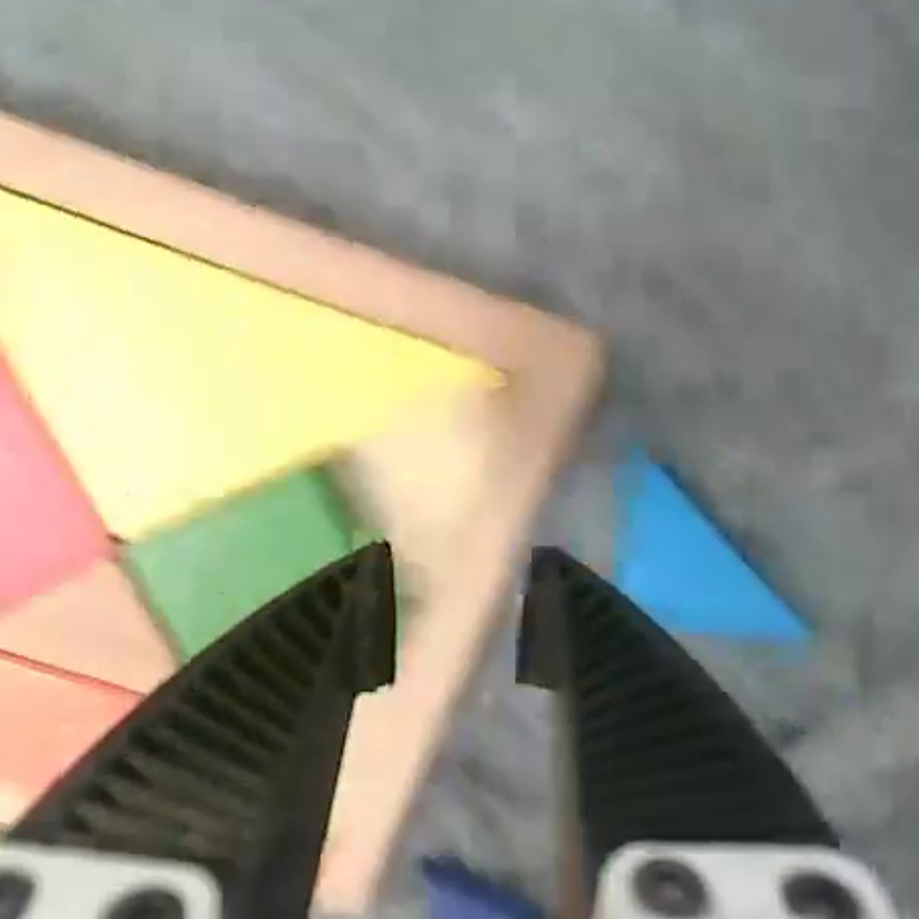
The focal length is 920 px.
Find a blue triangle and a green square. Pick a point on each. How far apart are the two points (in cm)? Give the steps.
Blue triangle: at (694, 552), depth: about 16.6 cm
Green square: at (240, 552), depth: about 16.2 cm
Difference across the image: about 8.1 cm
Depth difference = 16.6 - 16.2 = 0.4 cm
Distance = sqrt(difference across the image^2 + depth difference^2) = sqrt(8.1^2 + 0.4^2) = 8.1 cm
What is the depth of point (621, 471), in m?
0.165
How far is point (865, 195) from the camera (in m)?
0.151
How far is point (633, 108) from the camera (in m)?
0.148
